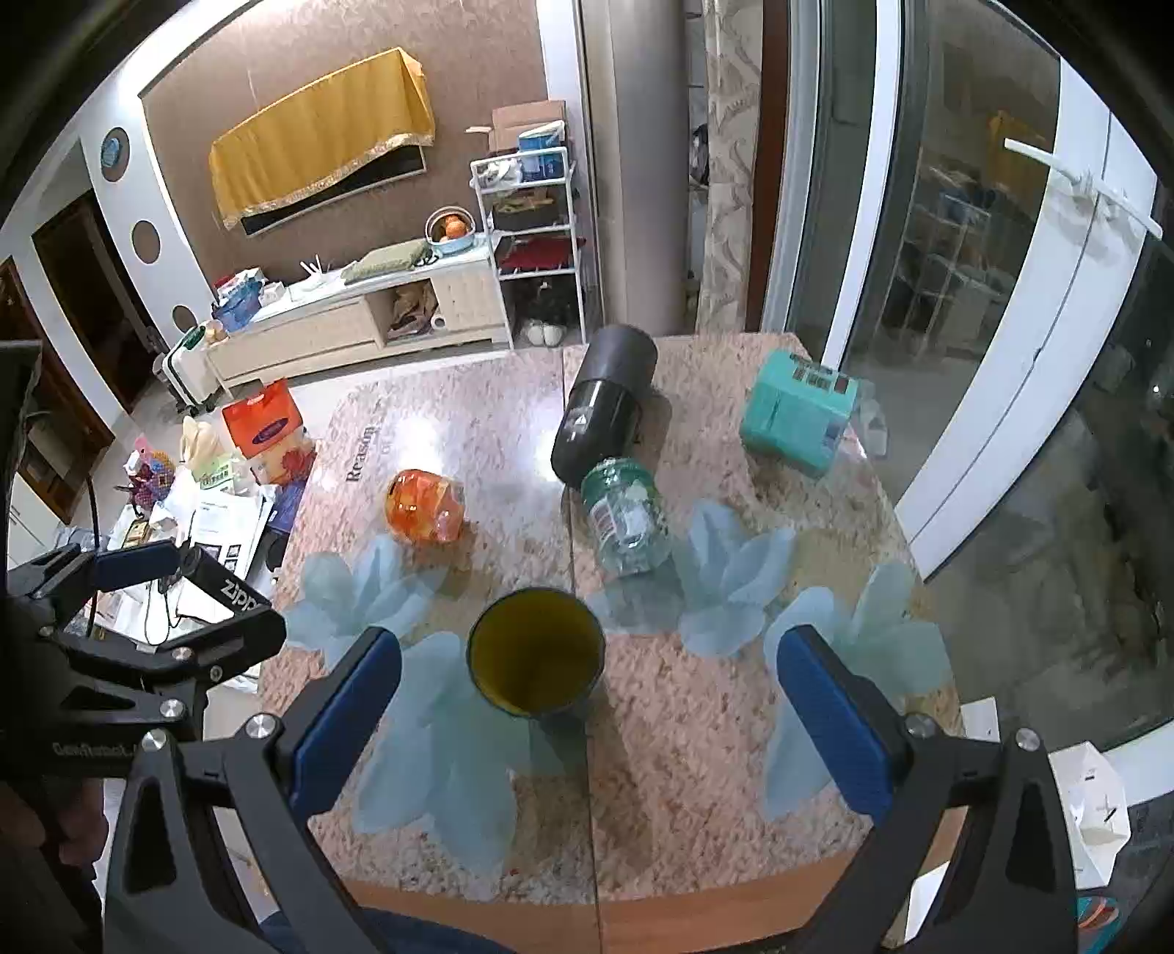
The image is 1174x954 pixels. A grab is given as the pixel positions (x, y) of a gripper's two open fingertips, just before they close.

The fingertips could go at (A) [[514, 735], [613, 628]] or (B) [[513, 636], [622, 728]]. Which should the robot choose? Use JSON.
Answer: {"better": "A", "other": "finger_hits_object"}

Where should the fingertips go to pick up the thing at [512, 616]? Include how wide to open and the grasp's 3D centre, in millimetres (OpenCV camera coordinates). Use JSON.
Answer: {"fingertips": [[511, 720], [608, 652]], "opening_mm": 90, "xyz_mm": [-23, 138, 314]}

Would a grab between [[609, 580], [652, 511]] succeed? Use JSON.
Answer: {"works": false, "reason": "finger_hits_object"}

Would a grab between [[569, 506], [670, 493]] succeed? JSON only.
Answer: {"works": true}

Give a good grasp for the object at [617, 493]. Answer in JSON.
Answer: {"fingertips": [[576, 526], [672, 508]]}

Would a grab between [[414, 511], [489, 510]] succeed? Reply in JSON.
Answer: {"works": false, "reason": "finger_hits_object"}

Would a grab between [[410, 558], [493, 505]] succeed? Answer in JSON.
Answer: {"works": false, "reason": "slips"}

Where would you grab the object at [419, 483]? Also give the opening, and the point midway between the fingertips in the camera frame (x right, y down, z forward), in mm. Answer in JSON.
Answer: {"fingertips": [[389, 535], [468, 486]], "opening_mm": 86, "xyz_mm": [-146, 9, 386]}

